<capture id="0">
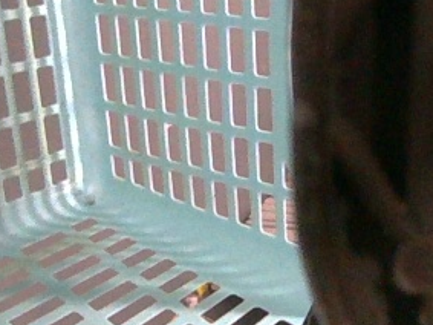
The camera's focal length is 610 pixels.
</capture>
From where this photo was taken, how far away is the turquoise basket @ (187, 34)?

~31.9 cm.

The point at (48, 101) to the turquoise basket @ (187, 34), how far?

~11.8 cm.

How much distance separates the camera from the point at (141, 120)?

~34.8 cm.

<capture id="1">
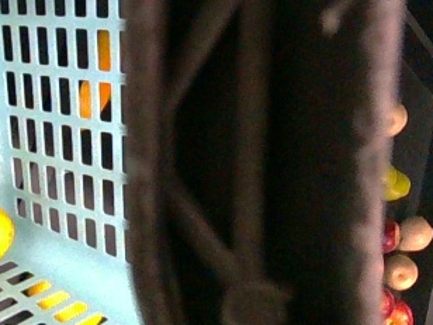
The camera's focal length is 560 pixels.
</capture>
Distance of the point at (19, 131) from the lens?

~33.5 cm.

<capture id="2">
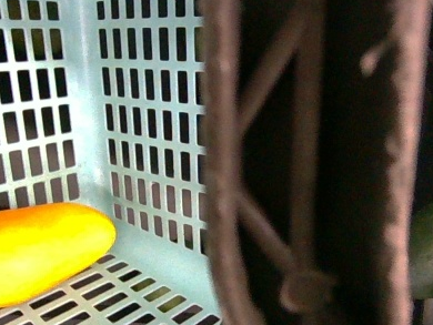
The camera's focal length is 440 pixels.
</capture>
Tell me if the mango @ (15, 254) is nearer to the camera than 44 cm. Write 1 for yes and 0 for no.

1

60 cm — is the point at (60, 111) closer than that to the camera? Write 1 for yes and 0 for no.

1

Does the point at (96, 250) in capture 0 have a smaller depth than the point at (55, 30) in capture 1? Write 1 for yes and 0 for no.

0

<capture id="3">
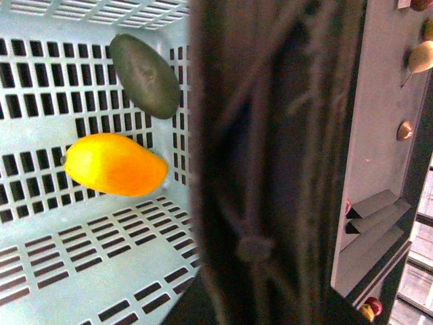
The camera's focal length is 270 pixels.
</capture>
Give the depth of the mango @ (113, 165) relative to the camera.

~26.5 cm.

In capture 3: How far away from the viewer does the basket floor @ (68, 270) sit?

~23.8 cm.

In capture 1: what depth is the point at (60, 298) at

~31.6 cm.

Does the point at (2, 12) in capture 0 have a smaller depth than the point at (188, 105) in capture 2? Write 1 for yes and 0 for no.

0

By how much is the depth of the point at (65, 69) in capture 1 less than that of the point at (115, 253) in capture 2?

6.1 cm.

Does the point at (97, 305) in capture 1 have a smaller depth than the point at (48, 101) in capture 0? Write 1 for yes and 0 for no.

1

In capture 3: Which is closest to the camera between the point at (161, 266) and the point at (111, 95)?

The point at (161, 266).

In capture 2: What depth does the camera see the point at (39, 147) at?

~31.4 cm.

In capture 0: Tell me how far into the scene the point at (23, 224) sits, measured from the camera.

~36.0 cm.

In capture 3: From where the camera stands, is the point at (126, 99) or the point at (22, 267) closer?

The point at (22, 267).

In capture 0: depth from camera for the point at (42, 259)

~34.3 cm.

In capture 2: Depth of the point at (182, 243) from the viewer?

~32.2 cm.

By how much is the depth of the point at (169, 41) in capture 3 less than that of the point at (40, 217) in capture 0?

5.7 cm.

